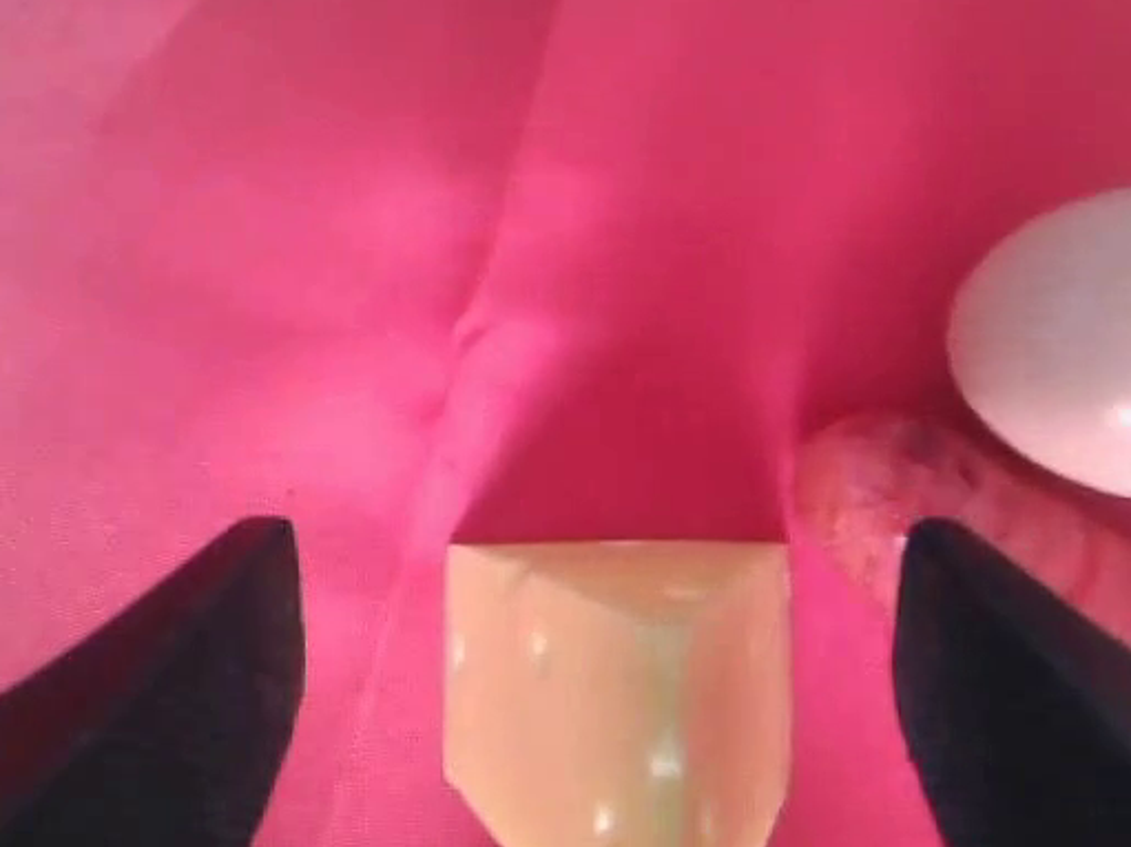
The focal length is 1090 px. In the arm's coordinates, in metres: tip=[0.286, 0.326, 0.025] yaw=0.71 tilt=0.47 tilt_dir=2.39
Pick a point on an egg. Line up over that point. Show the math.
Egg: pixel (1127, 337)
Where the gripper would land: (609, 601)
Error right in the image ≈ 0.062 m
Error up in the image ≈ 0.031 m
Image right, in the arm's axes = (cos(yaw), sin(yaw)) = (cos(0.71), sin(0.71)) = (0.758, 0.652)
Image up, in the arm's axes = (-sin(yaw), cos(yaw)) = (-0.652, 0.758)
Move = error right × image right + error up × image up = 0.062 × (0.758, 0.652) + 0.031 × (-0.652, 0.758) = (0.027, 0.064) m
New position = tip + move = (0.286, 0.326) + (0.027, 0.064) = (0.313, 0.390) m
Length of the move = √(0.027² + 0.064²) = 0.069 m
Lined up before the move (within 0.02 m)? 0.069 ≥ 0.02, so no
